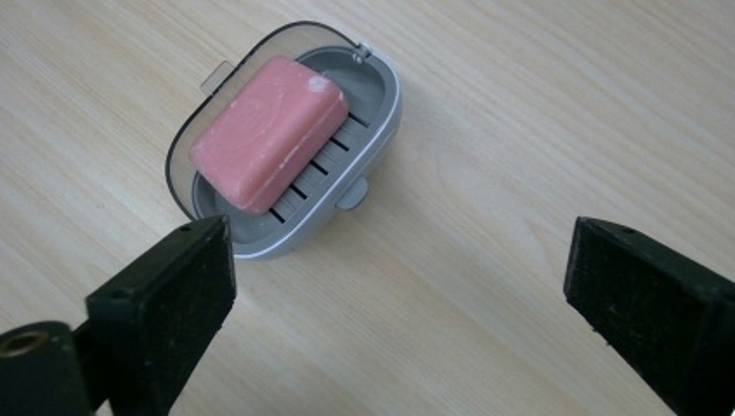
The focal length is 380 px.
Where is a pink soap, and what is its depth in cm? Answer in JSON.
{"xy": [269, 129], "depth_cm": 17.7}
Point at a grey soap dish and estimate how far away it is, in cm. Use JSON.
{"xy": [370, 139], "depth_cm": 18.5}
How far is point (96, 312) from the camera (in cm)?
5.8
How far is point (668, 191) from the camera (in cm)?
24.2
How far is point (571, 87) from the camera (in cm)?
25.0
